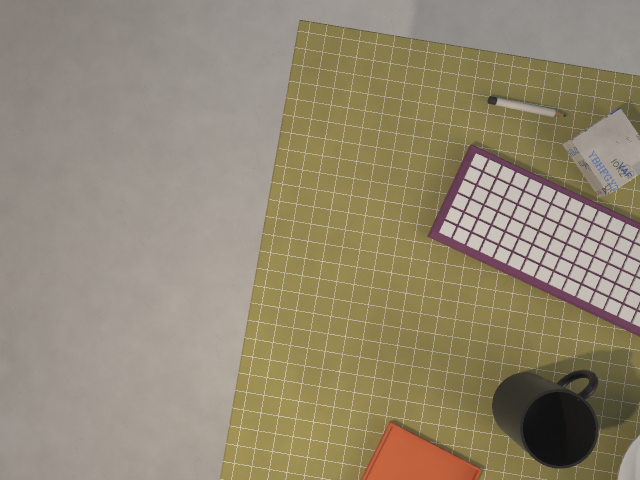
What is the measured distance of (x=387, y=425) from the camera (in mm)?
738

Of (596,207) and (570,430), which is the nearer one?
(570,430)

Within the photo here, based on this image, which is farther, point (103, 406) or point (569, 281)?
point (103, 406)

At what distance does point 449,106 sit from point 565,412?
410mm

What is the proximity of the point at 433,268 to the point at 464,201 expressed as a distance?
9.4 centimetres

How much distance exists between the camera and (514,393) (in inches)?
26.99

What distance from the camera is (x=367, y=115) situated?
0.76 meters

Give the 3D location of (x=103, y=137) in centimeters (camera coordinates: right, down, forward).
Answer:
(-52.2, -24.7, 140.4)

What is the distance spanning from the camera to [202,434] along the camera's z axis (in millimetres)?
1369

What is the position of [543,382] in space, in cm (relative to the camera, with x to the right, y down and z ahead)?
(25.9, 16.5, 67.5)

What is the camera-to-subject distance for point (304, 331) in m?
0.74

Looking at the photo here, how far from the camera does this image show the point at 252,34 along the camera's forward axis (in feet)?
4.65

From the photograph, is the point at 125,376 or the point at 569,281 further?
the point at 125,376

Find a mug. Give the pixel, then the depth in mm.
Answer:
(549, 418), 735 mm

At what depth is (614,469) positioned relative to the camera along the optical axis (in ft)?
2.41

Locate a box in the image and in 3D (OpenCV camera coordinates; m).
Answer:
(607, 152), at (0.359, -0.109, 0.727)

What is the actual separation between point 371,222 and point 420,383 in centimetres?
21.4

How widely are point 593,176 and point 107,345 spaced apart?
1.11 meters

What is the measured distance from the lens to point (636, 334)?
28.95 inches
